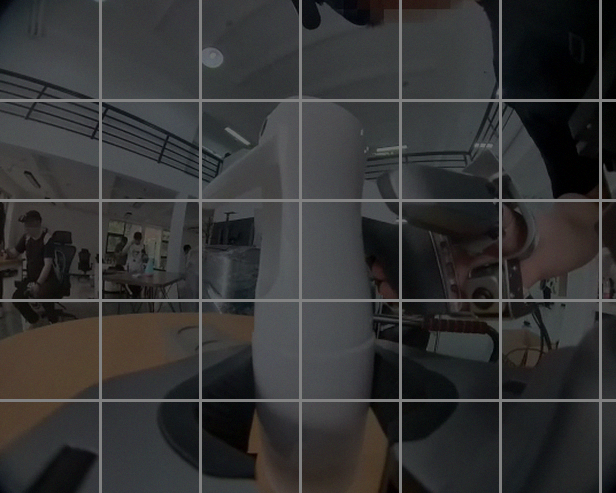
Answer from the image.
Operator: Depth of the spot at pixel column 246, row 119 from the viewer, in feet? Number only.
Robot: 19.5
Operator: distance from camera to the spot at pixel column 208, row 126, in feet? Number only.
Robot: 18.0
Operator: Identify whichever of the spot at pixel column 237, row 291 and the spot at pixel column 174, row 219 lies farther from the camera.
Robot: spot at pixel column 174, row 219
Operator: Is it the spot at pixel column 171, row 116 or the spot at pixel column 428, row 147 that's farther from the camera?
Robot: spot at pixel column 428, row 147
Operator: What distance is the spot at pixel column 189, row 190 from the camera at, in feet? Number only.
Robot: 14.2
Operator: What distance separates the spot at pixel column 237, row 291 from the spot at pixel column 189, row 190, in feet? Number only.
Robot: 14.8
